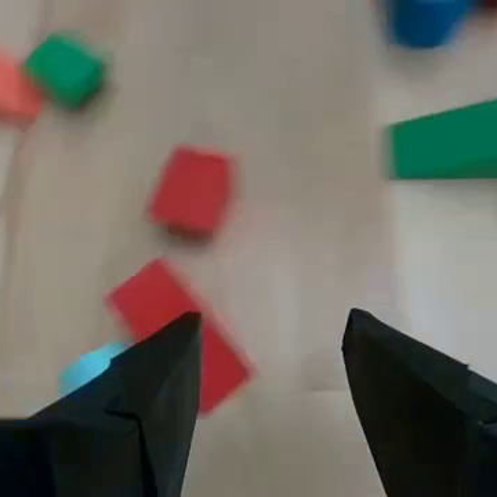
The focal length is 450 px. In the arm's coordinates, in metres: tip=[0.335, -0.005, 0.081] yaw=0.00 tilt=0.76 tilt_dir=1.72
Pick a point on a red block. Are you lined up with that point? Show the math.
Red block: at (189, 202)
Where the gripper would land if lowered straight down: (294, 372)
Error right in the picture ≈ -0.042 m
Error up in the picture ≈ 0.071 m
Picture right, in the arm's axes = (cos(yaw), sin(yaw)) = (cos(0.00), sin(0.00)) = (1.000, 0.000)
Picture up, in the arm's axes = (-sin(yaw), cos(yaw)) = (0.000, 1.000)
Move = error right × picture right + error up × picture up = -0.042 × (1.000, 0.000) + 0.071 × (0.000, 1.000) = (-0.042, 0.071) m
Target = tip + move = (0.335, -0.005) + (-0.042, 0.071) = (0.293, 0.066) m
Length of the move = √((-0.042)² + 0.071²) = 0.082 m
Lined up (within 0.02 m)? 0.082 ≥ 0.02, so no
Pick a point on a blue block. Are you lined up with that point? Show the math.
Blue block: at (91, 361)
Where the gripper would land if lowered straight down: (294, 372)
Error right in the picture ≈ -0.082 m
Error up in the picture ≈ 0.003 m
Picture right, in the arm's axes = (cos(yaw), sin(yaw)) = (cos(0.00), sin(0.00)) = (1.000, 0.000)
Picture up, in the arm's axes = (-sin(yaw), cos(yaw)) = (0.000, 1.000)
Move = error right × picture right + error up × picture up = -0.082 × (1.000, 0.000) + 0.003 × (0.000, 1.000) = (-0.082, 0.003) m
Target = tip + move = (0.335, -0.005) + (-0.082, 0.003) = (0.253, -0.002) m
Length of the move = √((-0.082)² + 0.003²) = 0.082 m
Lined up (within 0.02 m)? 0.082 ≥ 0.02, so no
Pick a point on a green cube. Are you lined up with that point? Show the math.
Green cube: at (64, 66)
Where the gripper would land if lowered straight down: (294, 372)
Error right in the picture ≈ -0.112 m
Error up in the picture ≈ 0.154 m
Picture right, in the arm's axes = (cos(yaw), sin(yaw)) = (cos(0.00), sin(0.00)) = (1.000, 0.000)
Picture up, in the arm's axes = (-sin(yaw), cos(yaw)) = (0.000, 1.000)
Move = error right × picture right + error up × picture up = -0.112 × (1.000, 0.000) + 0.154 × (0.000, 1.000) = (-0.112, 0.154) m
Target = tip + move = (0.335, -0.005) + (-0.112, 0.154) = (0.223, 0.149) m
Length of the move = √((-0.112)² + 0.154²) = 0.190 m
Lined up (within 0.02 m)? 0.190 ≥ 0.02, so no
